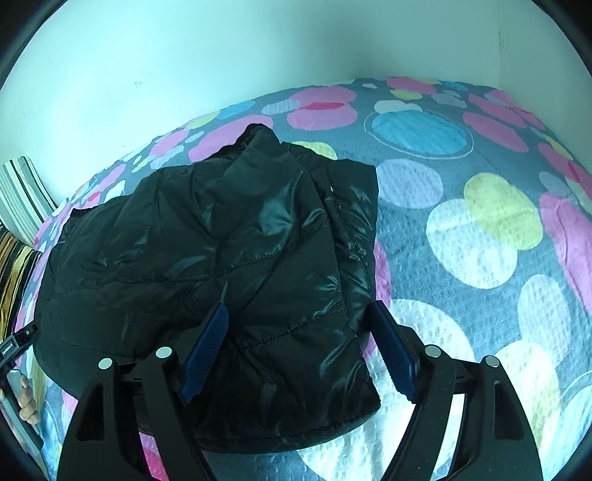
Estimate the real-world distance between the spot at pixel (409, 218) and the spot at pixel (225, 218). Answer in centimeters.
14.3 centimeters

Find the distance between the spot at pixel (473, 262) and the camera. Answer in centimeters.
13.2 centimeters

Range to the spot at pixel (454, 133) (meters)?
0.237 meters

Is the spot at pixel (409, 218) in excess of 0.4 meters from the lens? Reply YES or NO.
NO

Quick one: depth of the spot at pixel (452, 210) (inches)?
6.5 inches

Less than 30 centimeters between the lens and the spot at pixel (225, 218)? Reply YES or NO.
YES

